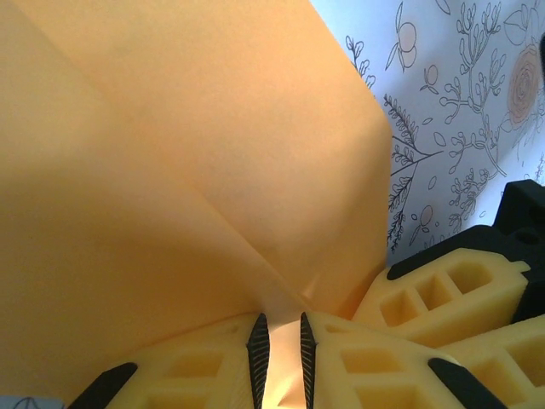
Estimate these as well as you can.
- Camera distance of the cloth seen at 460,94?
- 5.2 inches
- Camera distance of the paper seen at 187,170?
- 2.8 inches
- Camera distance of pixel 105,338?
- 2.6 inches
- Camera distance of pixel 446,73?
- 4.8 inches
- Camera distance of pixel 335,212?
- 4.0 inches
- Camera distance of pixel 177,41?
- 2.5 inches
